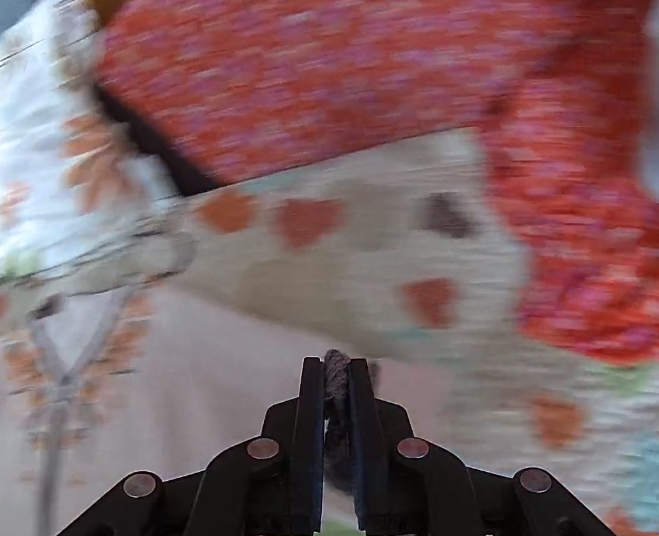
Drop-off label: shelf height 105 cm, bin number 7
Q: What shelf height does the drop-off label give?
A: The label gives a shelf height of 105 cm.
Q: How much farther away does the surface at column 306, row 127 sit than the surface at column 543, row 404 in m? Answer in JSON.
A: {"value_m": 0.245}
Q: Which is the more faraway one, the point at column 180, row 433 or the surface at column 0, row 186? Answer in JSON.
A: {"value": "surface at column 0, row 186"}
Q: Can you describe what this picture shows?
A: A black gripper holds something dark grey and fuzzy above a pale patterned cloth with several pieces of fabric or clothing spread over it, including a red-orange one and a pale pink one.
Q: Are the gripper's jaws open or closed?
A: Nearly closed, gripping something
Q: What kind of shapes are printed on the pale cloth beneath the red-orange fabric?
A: It has scattered heart-like shapes and blotches in orange, red and brown.
